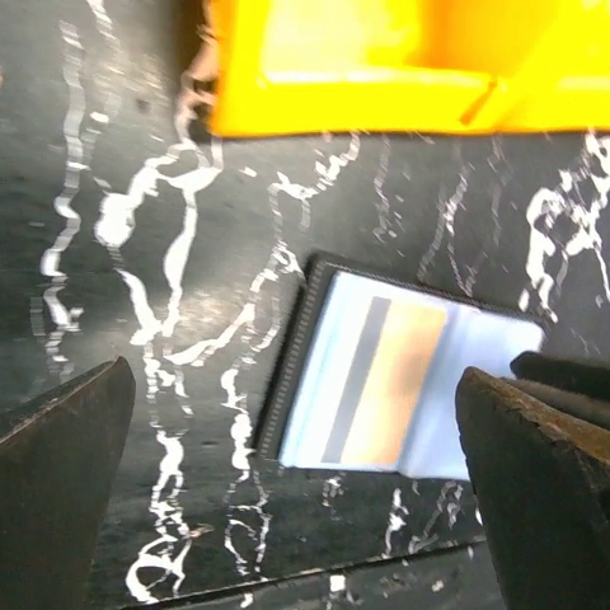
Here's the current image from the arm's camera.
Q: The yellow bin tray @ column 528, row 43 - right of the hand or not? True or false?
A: True.
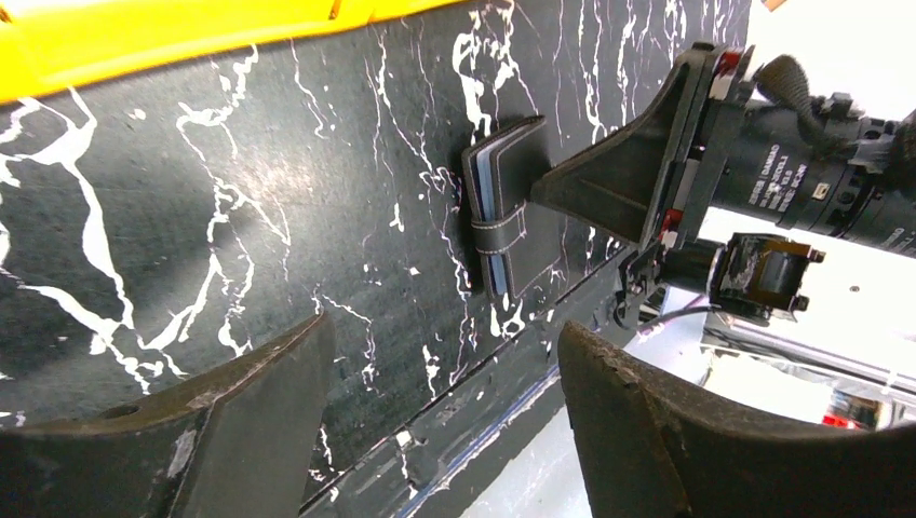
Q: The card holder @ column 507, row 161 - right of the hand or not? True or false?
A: True.
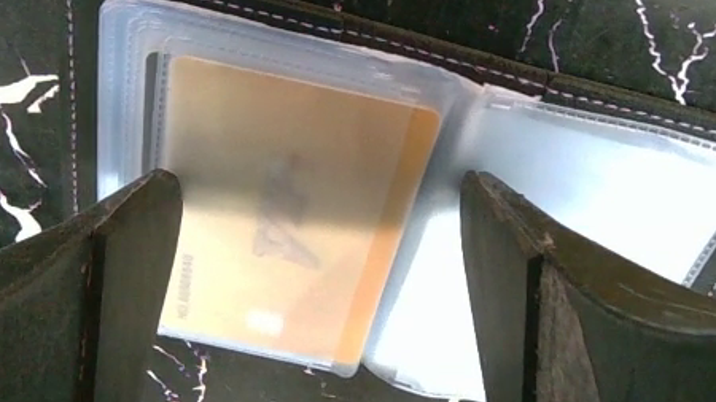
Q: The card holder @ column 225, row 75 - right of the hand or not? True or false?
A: False.
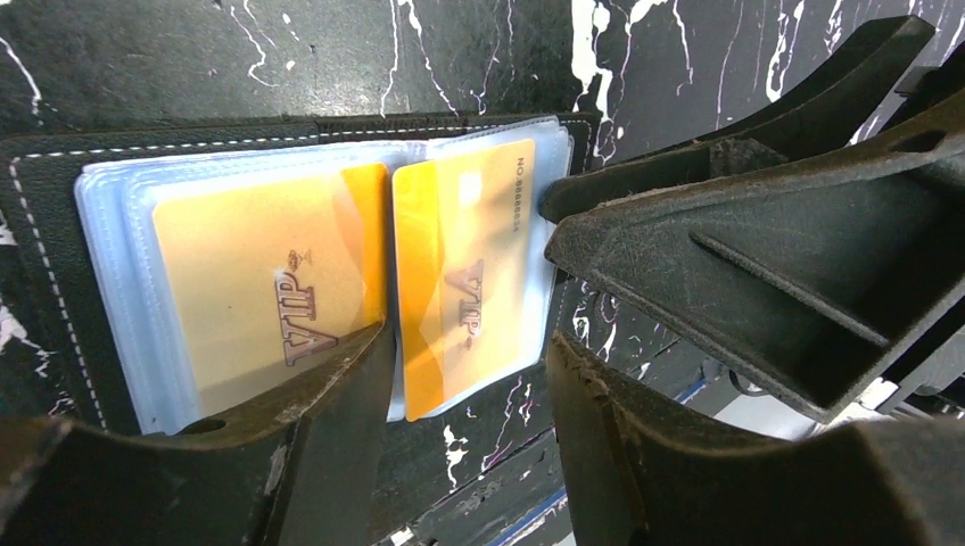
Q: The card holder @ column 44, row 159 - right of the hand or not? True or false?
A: False.
